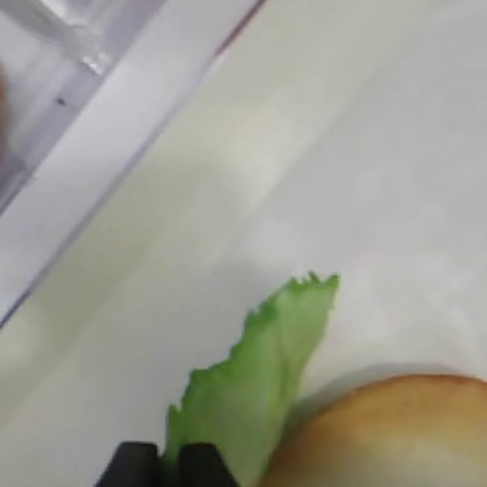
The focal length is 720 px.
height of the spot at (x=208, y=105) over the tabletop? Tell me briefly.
It's 1.9 cm up.
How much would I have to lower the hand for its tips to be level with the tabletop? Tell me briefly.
I'd estimate 8.7 cm.
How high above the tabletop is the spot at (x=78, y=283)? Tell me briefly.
Its height is 1.5 cm.
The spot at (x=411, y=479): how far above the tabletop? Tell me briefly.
Its height is 1.9 cm.
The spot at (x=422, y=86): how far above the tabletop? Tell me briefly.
It's 0.0 cm up.
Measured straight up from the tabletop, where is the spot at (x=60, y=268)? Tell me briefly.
It's 2.3 cm up.
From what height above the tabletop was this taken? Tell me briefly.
It's 19.8 cm up.
